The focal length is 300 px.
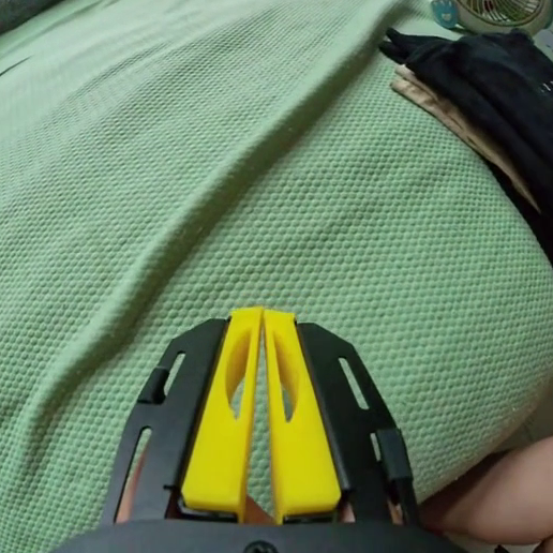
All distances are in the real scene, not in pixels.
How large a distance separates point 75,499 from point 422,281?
0.32 meters

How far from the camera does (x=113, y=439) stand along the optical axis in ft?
0.57

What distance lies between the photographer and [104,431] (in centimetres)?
17.5

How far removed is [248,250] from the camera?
0.23 m

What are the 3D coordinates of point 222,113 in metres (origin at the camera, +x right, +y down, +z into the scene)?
(-0.053, -0.167, 0.282)

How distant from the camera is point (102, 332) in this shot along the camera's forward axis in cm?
19.3

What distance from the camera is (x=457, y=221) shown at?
0.24 metres

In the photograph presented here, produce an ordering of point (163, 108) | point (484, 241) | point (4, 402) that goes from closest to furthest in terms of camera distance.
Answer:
point (4, 402) → point (484, 241) → point (163, 108)

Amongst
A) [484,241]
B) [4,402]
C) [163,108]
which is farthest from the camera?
[163,108]

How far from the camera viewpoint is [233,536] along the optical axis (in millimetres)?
42

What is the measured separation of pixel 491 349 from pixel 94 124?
0.44 m

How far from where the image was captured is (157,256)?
0.696 ft

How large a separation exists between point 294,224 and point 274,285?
0.171ft

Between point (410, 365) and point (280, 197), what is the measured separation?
0.16m

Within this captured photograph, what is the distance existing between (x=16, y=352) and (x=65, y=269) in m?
0.08

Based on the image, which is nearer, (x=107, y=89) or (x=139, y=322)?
(x=139, y=322)

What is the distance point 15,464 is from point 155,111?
0.36m

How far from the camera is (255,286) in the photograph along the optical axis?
0.712ft

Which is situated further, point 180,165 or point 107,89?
point 107,89

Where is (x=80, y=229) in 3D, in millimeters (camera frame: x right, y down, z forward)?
(-168, -46, 229)

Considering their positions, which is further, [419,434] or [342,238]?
[342,238]

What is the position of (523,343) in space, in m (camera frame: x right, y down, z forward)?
(0.215, 0.048, 0.204)

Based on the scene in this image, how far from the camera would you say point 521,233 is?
9.56 inches
